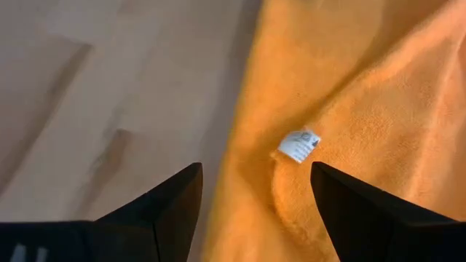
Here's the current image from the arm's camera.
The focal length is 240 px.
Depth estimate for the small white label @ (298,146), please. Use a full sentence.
The z-distance from the camera to the small white label @ (298,146) is 144 mm.
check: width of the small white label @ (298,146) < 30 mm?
yep
